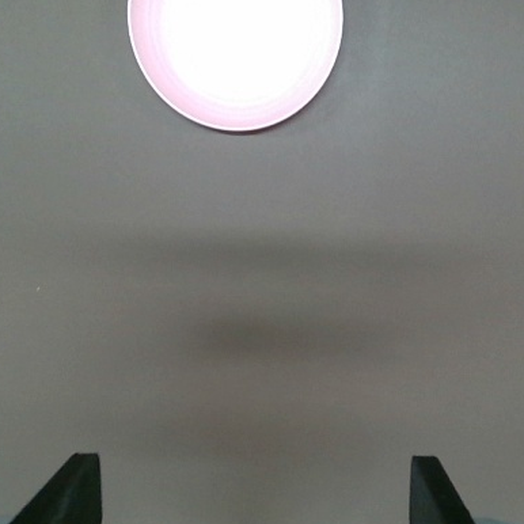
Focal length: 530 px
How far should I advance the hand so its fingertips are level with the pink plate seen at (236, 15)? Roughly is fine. about 0.36 m
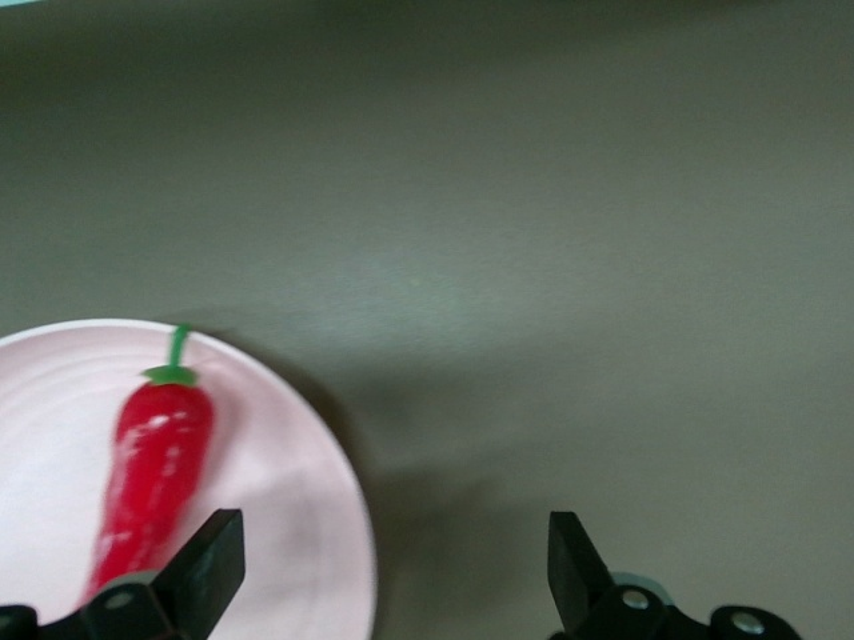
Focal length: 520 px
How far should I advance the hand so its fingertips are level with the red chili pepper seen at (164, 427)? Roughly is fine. about 0.02 m
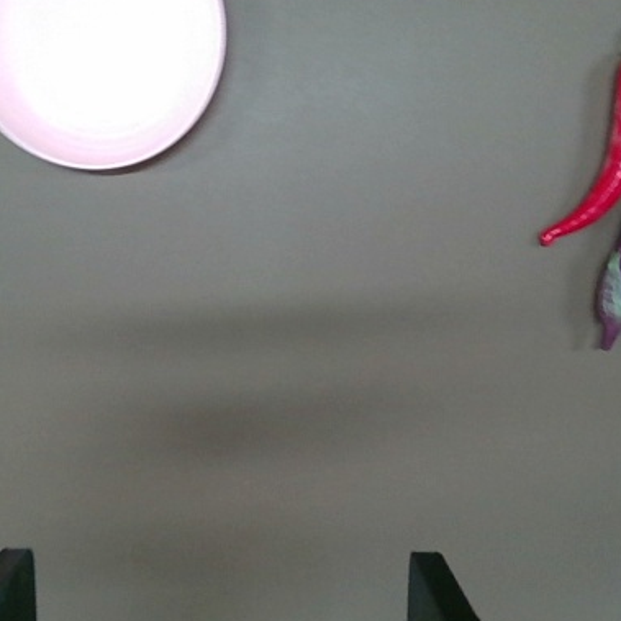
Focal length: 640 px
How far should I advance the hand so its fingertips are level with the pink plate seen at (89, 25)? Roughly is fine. about 0.34 m
